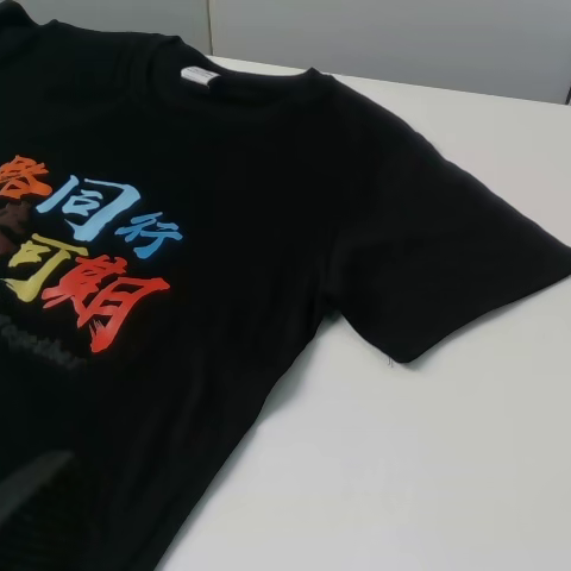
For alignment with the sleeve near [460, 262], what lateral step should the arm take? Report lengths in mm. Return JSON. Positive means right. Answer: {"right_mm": 88}
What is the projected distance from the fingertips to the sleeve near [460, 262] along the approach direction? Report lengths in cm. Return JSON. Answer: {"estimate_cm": 35.6}
